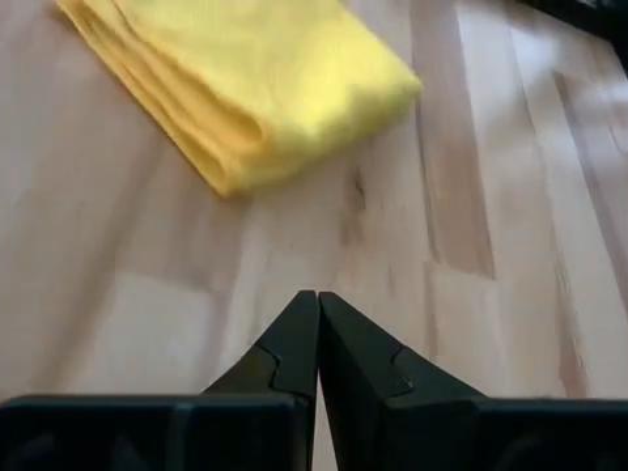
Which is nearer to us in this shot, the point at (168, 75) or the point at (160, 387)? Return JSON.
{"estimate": "point at (160, 387)"}
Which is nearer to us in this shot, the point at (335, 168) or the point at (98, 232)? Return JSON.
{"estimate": "point at (98, 232)"}
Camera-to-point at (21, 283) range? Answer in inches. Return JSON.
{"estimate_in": 5.5}
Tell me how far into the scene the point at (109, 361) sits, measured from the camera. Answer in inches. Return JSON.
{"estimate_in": 5.5}
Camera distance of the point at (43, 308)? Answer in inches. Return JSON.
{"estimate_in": 5.5}
